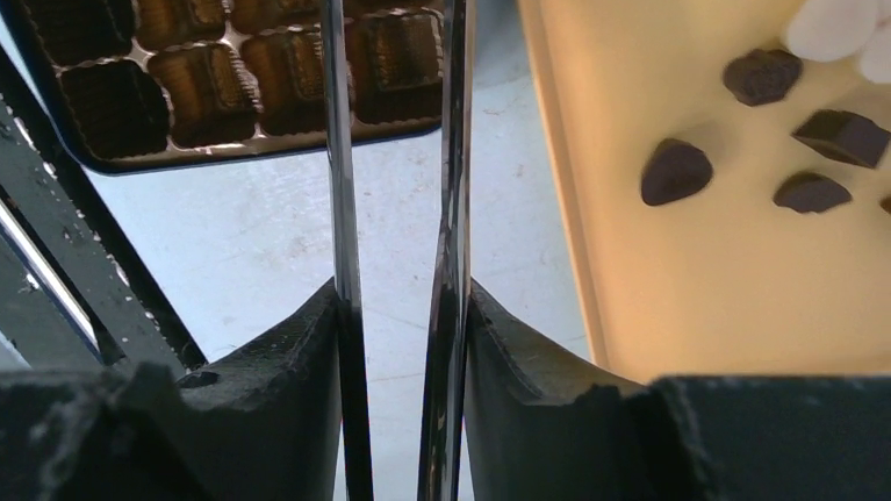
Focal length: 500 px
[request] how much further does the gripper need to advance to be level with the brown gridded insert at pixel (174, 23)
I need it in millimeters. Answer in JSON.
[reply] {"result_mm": 132}
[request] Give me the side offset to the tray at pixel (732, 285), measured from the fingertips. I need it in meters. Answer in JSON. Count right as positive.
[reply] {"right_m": 0.189}
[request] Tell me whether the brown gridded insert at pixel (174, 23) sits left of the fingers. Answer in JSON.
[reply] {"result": true}
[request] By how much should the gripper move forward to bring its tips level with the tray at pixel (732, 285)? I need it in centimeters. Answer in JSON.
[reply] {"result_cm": 7.0}
